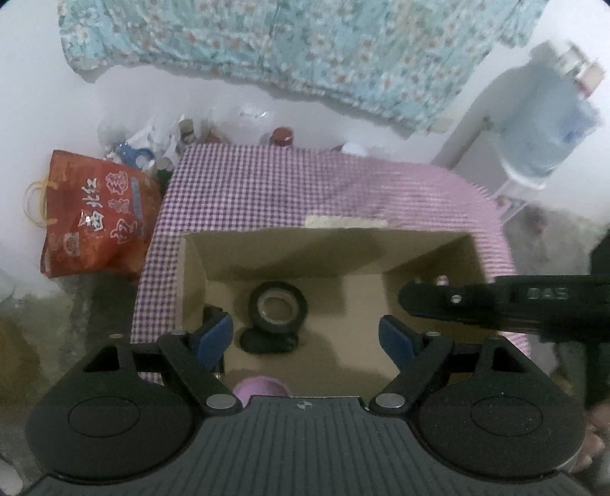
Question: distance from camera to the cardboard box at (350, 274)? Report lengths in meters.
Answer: 0.349

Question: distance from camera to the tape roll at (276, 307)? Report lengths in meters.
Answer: 0.313

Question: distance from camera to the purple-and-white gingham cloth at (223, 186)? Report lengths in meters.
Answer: 0.381

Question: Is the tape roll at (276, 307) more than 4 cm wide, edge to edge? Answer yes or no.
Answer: yes

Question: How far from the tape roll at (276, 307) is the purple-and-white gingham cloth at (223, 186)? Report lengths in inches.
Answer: 7.3

